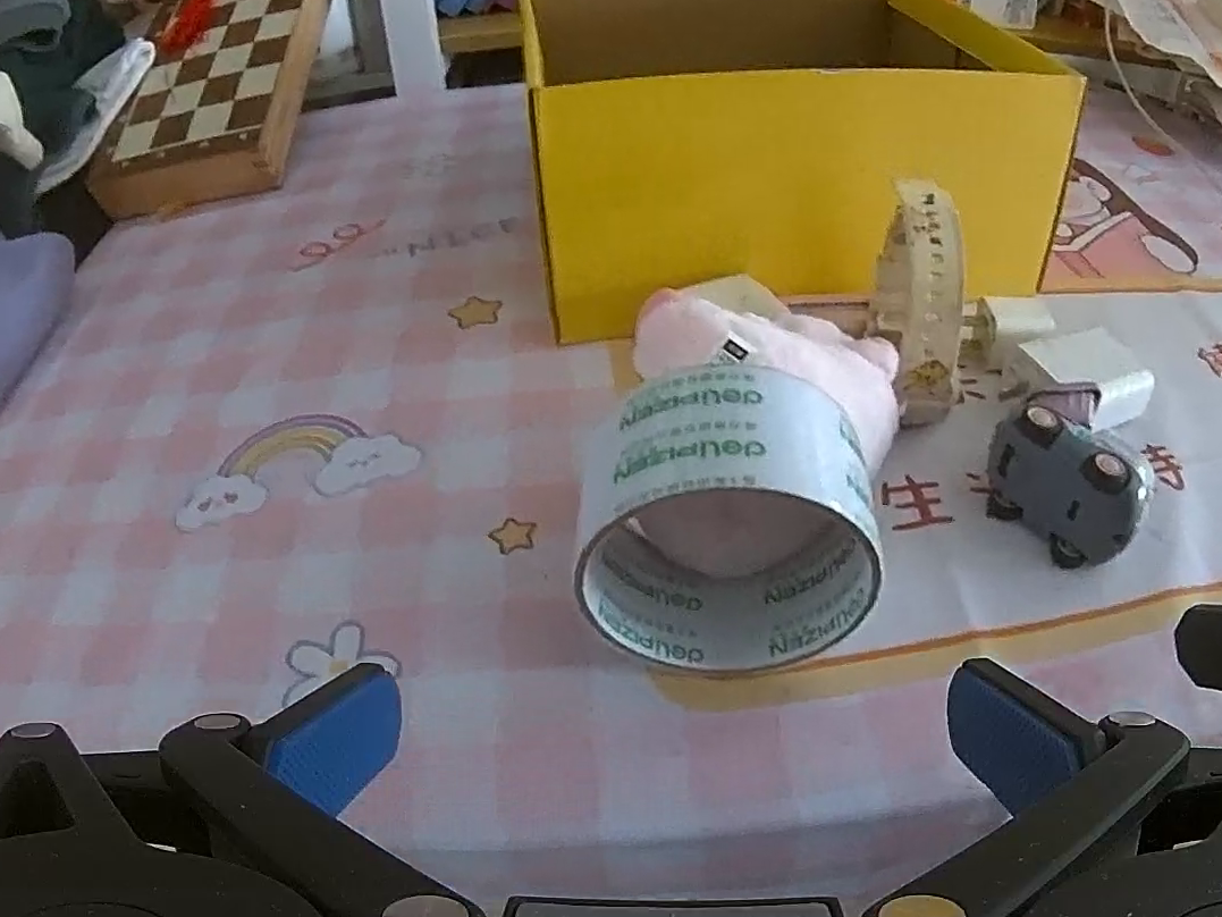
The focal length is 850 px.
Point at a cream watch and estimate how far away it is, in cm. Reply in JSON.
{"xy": [925, 295], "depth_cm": 27.5}
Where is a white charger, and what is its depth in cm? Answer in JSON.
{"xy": [1084, 375], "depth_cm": 30.4}
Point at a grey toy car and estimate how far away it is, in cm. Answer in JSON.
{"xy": [1072, 482], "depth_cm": 25.7}
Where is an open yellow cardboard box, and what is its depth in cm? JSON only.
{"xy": [800, 182], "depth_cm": 32.4}
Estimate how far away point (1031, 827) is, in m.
0.07
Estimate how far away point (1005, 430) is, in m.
0.27
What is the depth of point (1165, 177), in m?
0.52
